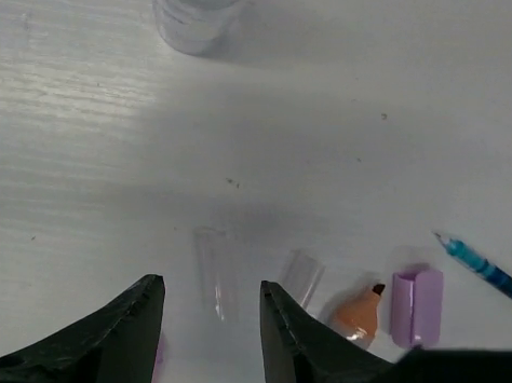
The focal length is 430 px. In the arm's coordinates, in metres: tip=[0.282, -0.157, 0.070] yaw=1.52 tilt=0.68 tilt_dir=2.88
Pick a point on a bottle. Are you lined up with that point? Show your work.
Bottle: at (196, 10)
Where the gripper would land if it went straight down: (193, 249)
Error right in the picture ≈ -0.005 m
Error up in the picture ≈ 0.085 m
Picture right, in the arm's axes = (cos(yaw), sin(yaw)) = (cos(1.52), sin(1.52)) = (0.051, 0.999)
Picture up, in the arm's axes = (-sin(yaw), cos(yaw)) = (-0.999, 0.051)
Move = error right × picture right + error up × picture up = -0.005 × (0.051, 0.999) + 0.085 × (-0.999, 0.051) = (-0.085, -0.001) m
Goal = tip + move = (0.282, -0.157) + (-0.085, -0.001) = (0.197, -0.158) m
Distance to move = √((-0.085)² + (-0.001)²) = 0.085 m
Lined up (within 0.02 m)? 0.085 ≥ 0.02, so no
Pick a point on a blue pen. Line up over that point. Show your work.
Blue pen: at (457, 248)
Where the gripper would land if it went straight down: (193, 249)
Error right in the picture ≈ 0.136 m
Error up in the picture ≈ -0.002 m
Picture right, in the arm's axes = (cos(yaw), sin(yaw)) = (cos(1.52), sin(1.52)) = (0.051, 0.999)
Picture up, in the arm's axes = (-sin(yaw), cos(yaw)) = (-0.999, 0.051)
Move = error right × picture right + error up × picture up = 0.136 × (0.051, 0.999) + (-0.002) × (-0.999, 0.051) = (0.009, 0.136) m
Goal = tip + move = (0.282, -0.157) + (0.009, 0.136) = (0.291, -0.021) m
Distance to move = √(0.009² + 0.136²) = 0.136 m
Lined up before moving (within 0.02 m)? 0.136 ≥ 0.02, so no
